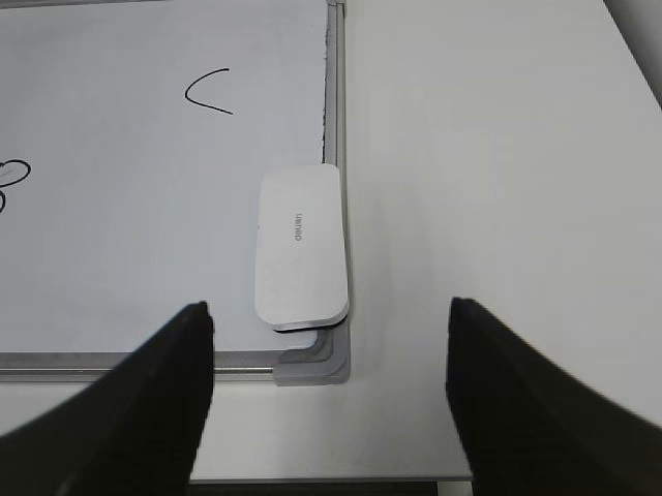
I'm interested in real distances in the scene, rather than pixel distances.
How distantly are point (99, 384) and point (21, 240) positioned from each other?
0.376 metres

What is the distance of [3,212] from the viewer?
1.365 ft

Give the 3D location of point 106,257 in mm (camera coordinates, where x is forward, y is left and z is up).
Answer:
(383, 170, -21)

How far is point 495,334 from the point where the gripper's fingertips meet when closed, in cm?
4.0

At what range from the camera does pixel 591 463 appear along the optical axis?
62 millimetres

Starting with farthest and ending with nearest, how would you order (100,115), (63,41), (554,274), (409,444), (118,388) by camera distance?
(63,41) > (100,115) > (554,274) > (409,444) > (118,388)

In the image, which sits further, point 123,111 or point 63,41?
point 63,41

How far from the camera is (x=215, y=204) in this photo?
0.406 m

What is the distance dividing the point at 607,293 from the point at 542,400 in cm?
31.1

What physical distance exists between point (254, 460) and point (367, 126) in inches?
11.28

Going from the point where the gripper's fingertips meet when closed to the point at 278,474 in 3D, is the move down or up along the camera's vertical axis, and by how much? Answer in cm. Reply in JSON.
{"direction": "down", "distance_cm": 11.7}

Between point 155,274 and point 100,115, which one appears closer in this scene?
point 155,274

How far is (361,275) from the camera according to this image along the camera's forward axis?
1.206 feet

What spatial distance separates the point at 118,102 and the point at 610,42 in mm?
480

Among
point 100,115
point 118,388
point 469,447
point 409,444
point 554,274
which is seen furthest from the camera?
point 100,115

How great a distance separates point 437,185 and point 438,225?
0.041 metres

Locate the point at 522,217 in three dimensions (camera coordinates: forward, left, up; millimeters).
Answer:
(388, -144, 9)

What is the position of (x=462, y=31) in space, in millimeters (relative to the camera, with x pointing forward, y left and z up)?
(526, -133, 204)

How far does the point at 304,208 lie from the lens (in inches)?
14.12

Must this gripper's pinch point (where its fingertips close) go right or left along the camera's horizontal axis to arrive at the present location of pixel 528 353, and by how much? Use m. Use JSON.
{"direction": "right", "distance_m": 0.037}

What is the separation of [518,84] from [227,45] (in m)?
0.292

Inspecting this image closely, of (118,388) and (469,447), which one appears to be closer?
(118,388)

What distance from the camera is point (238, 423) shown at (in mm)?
313

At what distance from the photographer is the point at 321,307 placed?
0.310 meters

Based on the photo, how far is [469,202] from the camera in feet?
1.314

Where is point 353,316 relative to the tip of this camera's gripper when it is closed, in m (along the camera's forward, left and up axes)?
(0.228, -0.015, -0.035)

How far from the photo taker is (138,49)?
53.4cm
